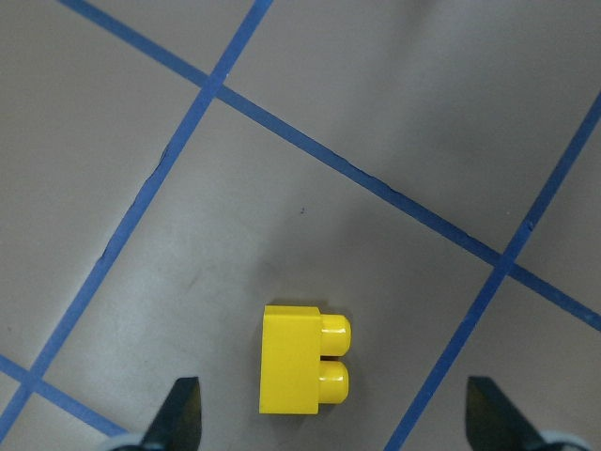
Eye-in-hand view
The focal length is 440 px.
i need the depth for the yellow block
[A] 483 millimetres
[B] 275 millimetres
[B]
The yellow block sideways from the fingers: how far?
16 millimetres to the left
